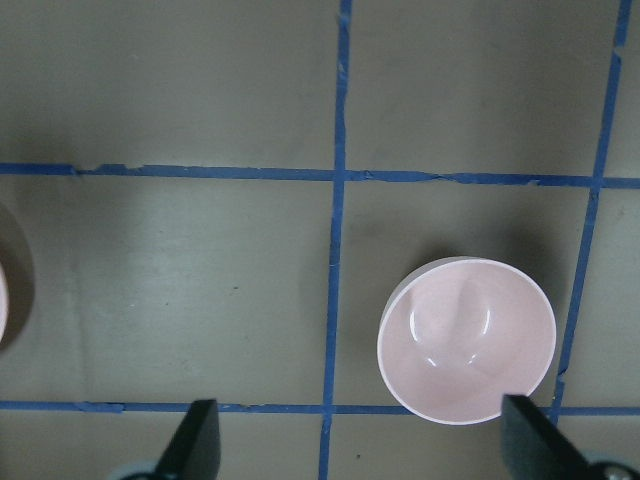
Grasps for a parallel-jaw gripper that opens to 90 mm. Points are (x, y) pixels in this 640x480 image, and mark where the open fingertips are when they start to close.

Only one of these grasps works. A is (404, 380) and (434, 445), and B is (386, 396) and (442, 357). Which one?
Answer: B

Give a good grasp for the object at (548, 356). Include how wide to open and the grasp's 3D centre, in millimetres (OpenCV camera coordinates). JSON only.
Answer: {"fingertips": [[476, 305], [491, 239]], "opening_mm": 62, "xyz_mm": [140, 32, 409]}

